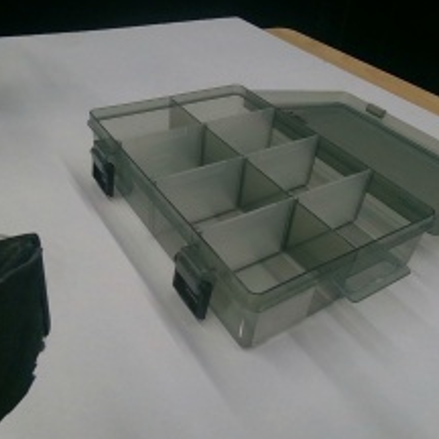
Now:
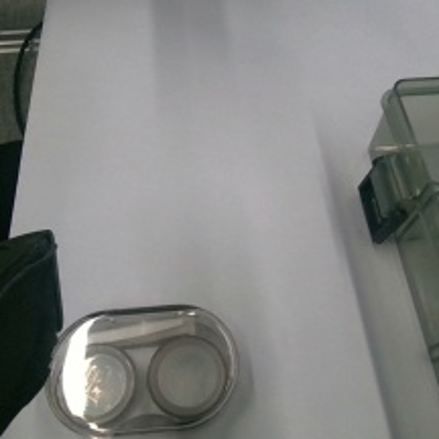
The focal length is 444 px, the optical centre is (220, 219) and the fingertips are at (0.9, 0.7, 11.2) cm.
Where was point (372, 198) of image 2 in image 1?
[99, 173]
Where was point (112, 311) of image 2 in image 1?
out of view
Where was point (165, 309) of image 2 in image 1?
out of view
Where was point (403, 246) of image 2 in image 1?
[127, 197]
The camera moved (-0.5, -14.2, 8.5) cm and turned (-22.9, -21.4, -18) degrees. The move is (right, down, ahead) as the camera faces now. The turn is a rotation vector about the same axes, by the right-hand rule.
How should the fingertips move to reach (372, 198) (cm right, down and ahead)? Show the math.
In image 1: (99, 173)
Lens distortion: small
With the camera's turn undone = (99, 173) rotated by (22.9, 21.4, 18) degrees = (316, -34)
Disparity in y = -34 − 198 = -232 px
Pixels from centre = -34 − 219 = -253 px
Depth = (focal length × move down − pixels from centre × move ahead) ÷ disparity = (444 × (-14.2) − (-253) × 8.5) ÷ (-232) = (-6304.8 − (-2150.5)) ÷ (-232) = -4154.3 ÷ (-232) = 17.9 cm
Right of the camera = (x − centre x) × depth ÷ focal length = (372 − 220) × 17.9 ÷ 444 = 6.1 cm
Down from the camera = (y − centre y) × depth ÷ focal length = (198 − 219) × 17.9 ÷ 444 = -0.8 cm
Offset = (right, down, depth) − fingertips = (6.1, -0.8, 17.9) − (0.9, 0.7, 11.2) = (5.2, -1.5, 6.7) cm
Between the fingers? no
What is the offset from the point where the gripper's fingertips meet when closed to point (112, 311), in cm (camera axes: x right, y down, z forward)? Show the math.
In image 1: out of view, so can't triangulate
Depth ≈ 15.4 cm
Right of the camera = (x − centre x) × depth ÷ focal length = (112 − 220) × 15.4 ÷ 444 = -3.7 cm
Down from the camera = (y − centre y) × depth ÷ focal length = (311 − 219) × 15.4 ÷ 444 = 3.2 cm
Offset = (right, down, depth) − fingertips = (-3.7, 3.2, 15.4) − (0.9, 0.7, 11.2) = (-4.6, 2.5, 4.2) cm
Between the fingers? no
